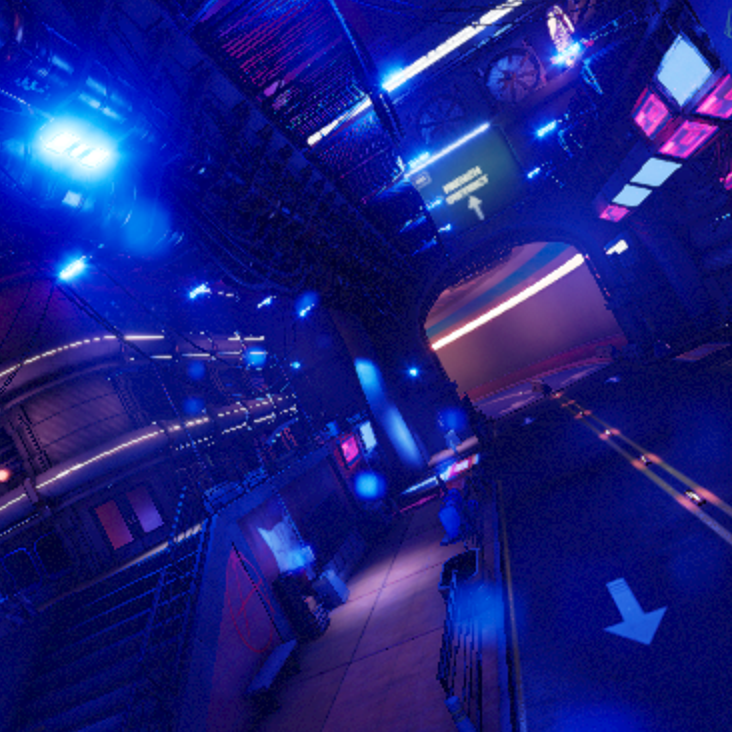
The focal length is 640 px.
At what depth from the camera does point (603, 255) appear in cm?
4489

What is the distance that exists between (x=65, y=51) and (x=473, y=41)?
43.4 metres

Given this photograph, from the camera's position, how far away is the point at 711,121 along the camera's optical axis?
25.0 meters

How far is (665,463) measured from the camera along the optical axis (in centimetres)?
1989

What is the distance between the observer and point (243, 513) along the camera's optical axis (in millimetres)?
18942

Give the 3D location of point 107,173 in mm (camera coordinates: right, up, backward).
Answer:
(-4250, 3105, -10274)

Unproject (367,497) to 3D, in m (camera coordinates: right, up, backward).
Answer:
(-0.10, -7.29, -34.85)

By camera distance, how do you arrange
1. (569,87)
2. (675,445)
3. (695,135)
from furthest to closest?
(569,87) > (695,135) > (675,445)

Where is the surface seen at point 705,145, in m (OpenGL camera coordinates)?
(13.07, 8.51, -27.29)

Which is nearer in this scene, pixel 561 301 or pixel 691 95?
pixel 691 95

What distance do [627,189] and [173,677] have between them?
110ft

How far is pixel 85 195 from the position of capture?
10088mm

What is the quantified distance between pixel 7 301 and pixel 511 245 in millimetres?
36164

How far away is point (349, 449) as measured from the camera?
1288 inches

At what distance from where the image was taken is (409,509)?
1260 inches

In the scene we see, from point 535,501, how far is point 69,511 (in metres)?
18.2

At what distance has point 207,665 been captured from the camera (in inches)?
539

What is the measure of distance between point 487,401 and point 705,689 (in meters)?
62.2

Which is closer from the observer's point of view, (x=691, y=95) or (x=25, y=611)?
(x=25, y=611)

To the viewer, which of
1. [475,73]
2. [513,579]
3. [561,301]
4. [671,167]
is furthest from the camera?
[561,301]

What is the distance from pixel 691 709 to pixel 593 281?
48.0 metres

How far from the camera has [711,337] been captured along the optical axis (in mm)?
37916

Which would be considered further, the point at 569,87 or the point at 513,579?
the point at 569,87
